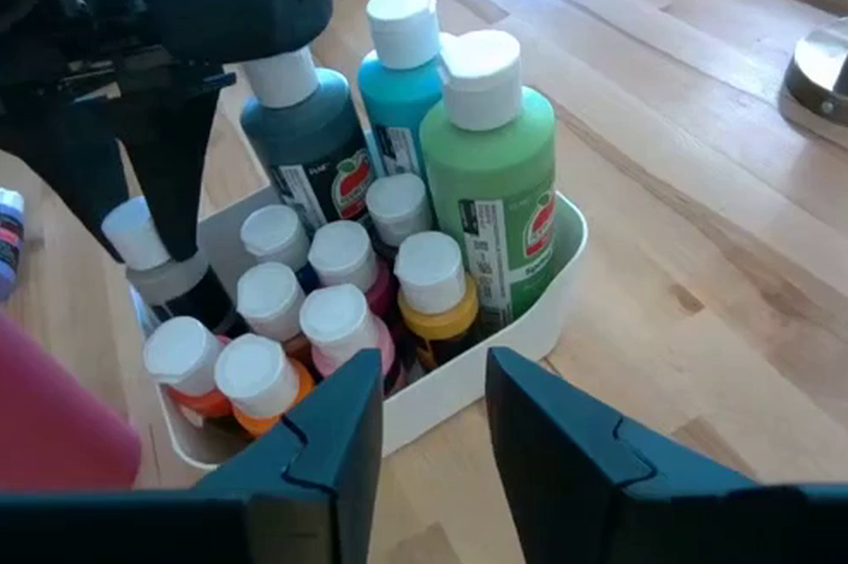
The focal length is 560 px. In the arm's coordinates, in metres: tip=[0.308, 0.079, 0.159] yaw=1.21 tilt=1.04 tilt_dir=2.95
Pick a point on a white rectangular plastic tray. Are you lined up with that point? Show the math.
White rectangular plastic tray: pixel (432, 399)
Spot straight below the gripper: (527, 560)
Offset right in the picture ≈ -0.031 m
Offset up in the picture ≈ 0.063 m
Picture right, in the arm's axes = (cos(yaw), sin(yaw)) = (cos(1.21), sin(1.21)) = (0.353, 0.936)
Picture up, in the arm's axes = (-sin(yaw), cos(yaw)) = (-0.936, 0.353)
Move = offset right · picture right + offset up · picture up = -0.031 · (0.353, 0.936) + 0.063 · (-0.936, 0.353) = (-0.070, -0.007) m
Target = tip + move = (0.308, 0.079) + (-0.070, -0.007) = (0.238, 0.072) m
Distance to move = √((-0.070)² + (-0.007)²) = 0.070 m
Lined up (within 0.02 m)? 0.070 ≥ 0.02, so no
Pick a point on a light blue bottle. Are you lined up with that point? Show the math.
Light blue bottle: pixel (398, 73)
Spot straight below the gripper: (527, 560)
Offset right in the picture ≈ -0.018 m
Offset up in the picture ≈ 0.155 m
Picture right, in the arm's axes = (cos(yaw), sin(yaw)) = (cos(1.21), sin(1.21)) = (0.353, 0.936)
Picture up, in the arm's axes = (-sin(yaw), cos(yaw)) = (-0.936, 0.353)
Move = offset right · picture right + offset up · picture up = -0.018 · (0.353, 0.936) + 0.155 · (-0.936, 0.353) = (-0.151, 0.038) m
Target = tip + move = (0.308, 0.079) + (-0.151, 0.038) = (0.157, 0.117) m
Distance to move = √((-0.151)² + 0.038²) = 0.156 m
Lined up (within 0.02 m)? 0.156 ≥ 0.02, so no
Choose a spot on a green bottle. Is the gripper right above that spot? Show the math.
Green bottle: pixel (489, 128)
Spot straight below the gripper: (527, 560)
Offset right in the picture ≈ 0.015 m, after correcting for the viewing angle (in raw pixels, the point is left of the landing spot)
Offset up in the picture ≈ 0.106 m
Picture right, in the arm's axes = (cos(yaw), sin(yaw)) = (cos(1.21), sin(1.21)) = (0.353, 0.936)
Picture up, in the arm's axes = (-sin(yaw), cos(yaw)) = (-0.936, 0.353)
Move = offset right · picture right + offset up · picture up = 0.015 · (0.353, 0.936) + 0.106 · (-0.936, 0.353) = (-0.094, 0.051) m
Target = tip + move = (0.308, 0.079) + (-0.094, 0.051) = (0.214, 0.130) m
Distance to move = √((-0.094)² + 0.051²) = 0.107 m
Lined up (within 0.02 m)? 0.107 ≥ 0.02, so no
